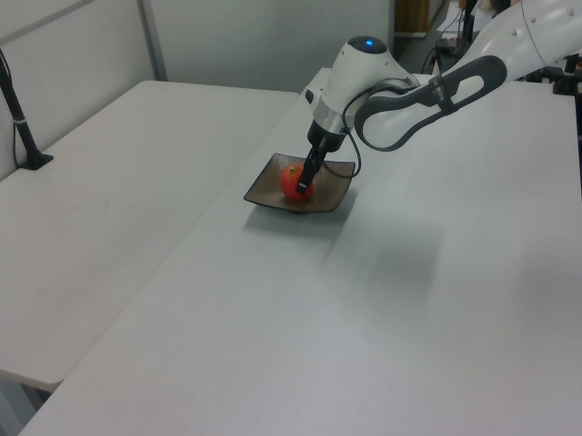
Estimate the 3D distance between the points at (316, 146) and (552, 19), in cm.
47.5
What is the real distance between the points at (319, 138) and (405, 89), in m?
0.205
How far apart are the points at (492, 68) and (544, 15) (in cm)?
10.2
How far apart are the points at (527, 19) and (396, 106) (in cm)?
23.4
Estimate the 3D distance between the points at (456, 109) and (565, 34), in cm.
18.7
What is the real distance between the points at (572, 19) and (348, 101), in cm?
38.2
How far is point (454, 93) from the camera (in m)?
0.889
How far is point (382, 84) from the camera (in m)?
0.996
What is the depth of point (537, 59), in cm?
86.3
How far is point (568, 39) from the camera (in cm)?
83.3
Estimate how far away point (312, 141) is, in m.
1.124
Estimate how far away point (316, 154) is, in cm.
113.7
